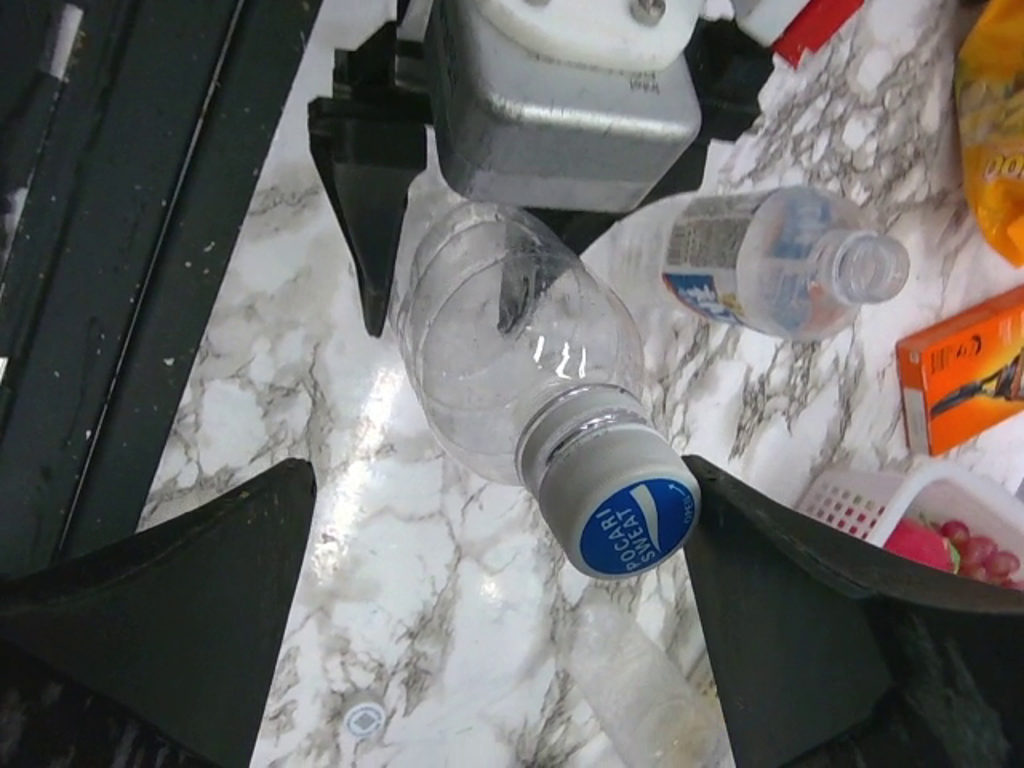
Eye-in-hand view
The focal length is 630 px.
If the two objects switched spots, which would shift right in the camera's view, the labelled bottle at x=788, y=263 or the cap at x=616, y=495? the cap
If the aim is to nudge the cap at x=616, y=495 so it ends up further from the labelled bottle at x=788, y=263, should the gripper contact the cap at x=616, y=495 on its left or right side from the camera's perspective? right
